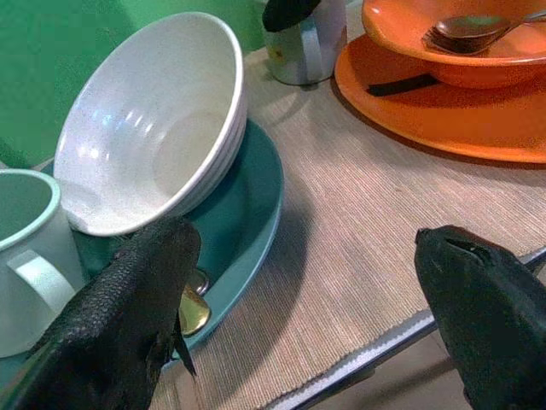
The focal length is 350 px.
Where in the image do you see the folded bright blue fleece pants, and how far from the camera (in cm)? The camera can't see the folded bright blue fleece pants from here.
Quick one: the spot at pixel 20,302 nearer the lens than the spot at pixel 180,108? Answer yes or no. yes
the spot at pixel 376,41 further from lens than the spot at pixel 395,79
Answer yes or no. no
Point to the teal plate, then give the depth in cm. 248,213, 21 centimetres
